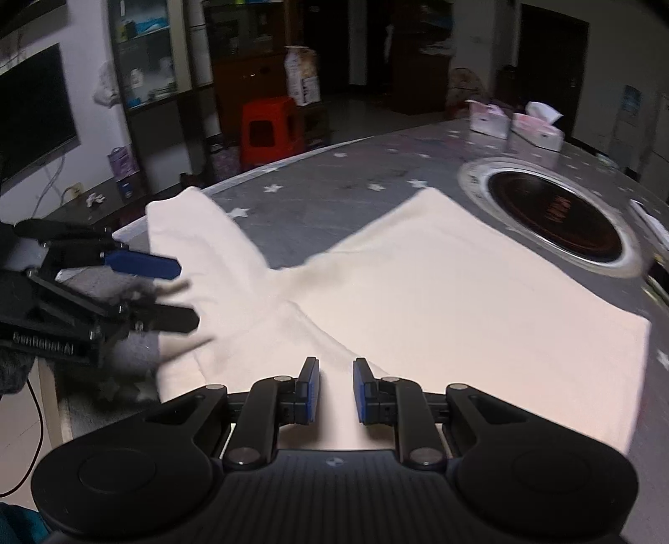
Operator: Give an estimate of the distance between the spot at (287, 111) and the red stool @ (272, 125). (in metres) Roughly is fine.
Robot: about 0.13 metres
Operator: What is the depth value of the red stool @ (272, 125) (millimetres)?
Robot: about 1687 millimetres
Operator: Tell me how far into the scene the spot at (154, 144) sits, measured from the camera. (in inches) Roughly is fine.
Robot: about 58 inches
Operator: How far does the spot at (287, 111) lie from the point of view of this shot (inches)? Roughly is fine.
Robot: about 66 inches
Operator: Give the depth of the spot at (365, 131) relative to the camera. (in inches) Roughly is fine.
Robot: about 103 inches
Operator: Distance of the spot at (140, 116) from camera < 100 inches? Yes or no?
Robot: yes
